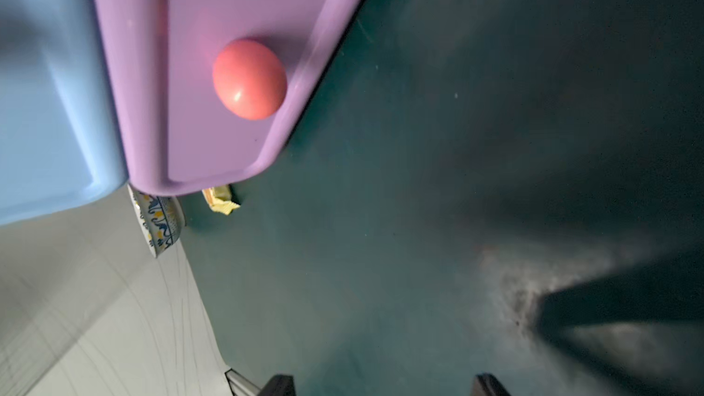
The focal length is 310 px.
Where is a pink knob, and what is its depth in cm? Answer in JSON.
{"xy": [250, 79], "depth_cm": 10.0}
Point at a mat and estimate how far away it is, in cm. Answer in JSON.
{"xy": [401, 285], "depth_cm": 14.3}
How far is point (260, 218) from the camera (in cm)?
24.7
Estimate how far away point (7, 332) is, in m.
0.484
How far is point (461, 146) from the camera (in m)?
0.102
